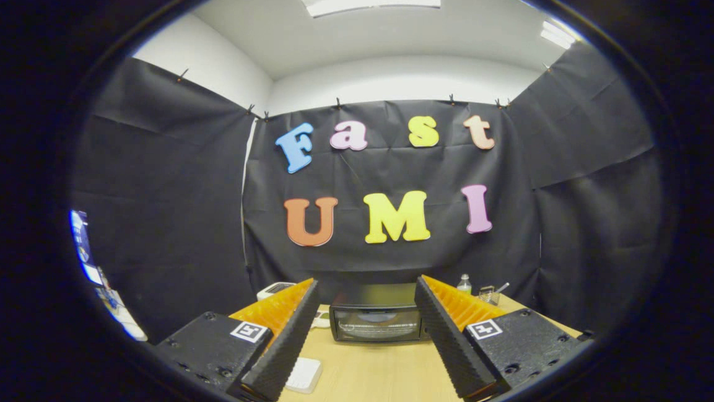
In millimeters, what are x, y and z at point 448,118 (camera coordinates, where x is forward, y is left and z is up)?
(1218, -649, 688)

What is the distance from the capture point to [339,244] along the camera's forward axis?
3.439ft

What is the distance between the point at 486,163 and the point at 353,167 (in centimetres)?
86.9

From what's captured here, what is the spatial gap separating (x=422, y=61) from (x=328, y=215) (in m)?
1.978

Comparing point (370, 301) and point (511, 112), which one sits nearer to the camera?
point (370, 301)

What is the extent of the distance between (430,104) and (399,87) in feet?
1.204

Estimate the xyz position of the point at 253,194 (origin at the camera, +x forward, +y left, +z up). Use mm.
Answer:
(1131, 649, 45)

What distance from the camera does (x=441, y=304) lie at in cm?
9.7

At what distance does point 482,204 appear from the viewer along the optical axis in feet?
3.302

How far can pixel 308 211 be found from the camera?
1120mm

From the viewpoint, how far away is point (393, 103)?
127.7 cm

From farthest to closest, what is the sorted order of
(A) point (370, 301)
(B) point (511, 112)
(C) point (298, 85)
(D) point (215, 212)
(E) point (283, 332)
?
1. (C) point (298, 85)
2. (B) point (511, 112)
3. (D) point (215, 212)
4. (A) point (370, 301)
5. (E) point (283, 332)

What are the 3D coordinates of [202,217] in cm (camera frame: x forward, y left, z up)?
(80.1, 81.2, -9.4)

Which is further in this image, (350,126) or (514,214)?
(350,126)

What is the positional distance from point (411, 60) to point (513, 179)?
5.504 ft

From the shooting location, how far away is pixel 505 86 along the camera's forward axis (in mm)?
1239

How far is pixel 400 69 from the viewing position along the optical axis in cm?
147.9

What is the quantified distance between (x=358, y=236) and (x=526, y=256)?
1090mm

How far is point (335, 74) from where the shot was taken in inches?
62.79

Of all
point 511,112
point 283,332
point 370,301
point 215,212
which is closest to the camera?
point 283,332

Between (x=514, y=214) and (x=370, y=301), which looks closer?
(x=370, y=301)

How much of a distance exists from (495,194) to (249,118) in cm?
179.9

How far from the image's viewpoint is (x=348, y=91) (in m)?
1.462
